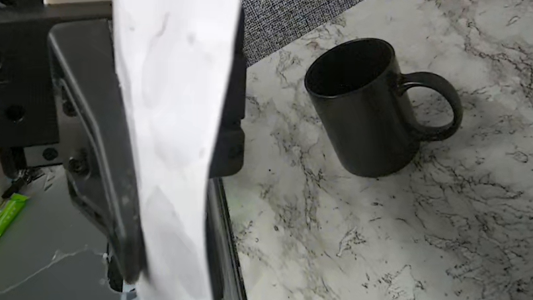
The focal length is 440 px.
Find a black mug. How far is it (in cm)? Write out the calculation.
Location: (391, 138)
Opposite edges: (355, 40), (413, 156)
Span in the image = √((413 − 355)² + (156 − 40)²) = 130 px
Real span ≈ 12.0 cm
Depth = focal length × real span / span in the image = 440 × 12.0 / 130 = 40.6 cm
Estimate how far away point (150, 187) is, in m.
0.097
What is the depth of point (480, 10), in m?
0.546
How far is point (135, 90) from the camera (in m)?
0.094
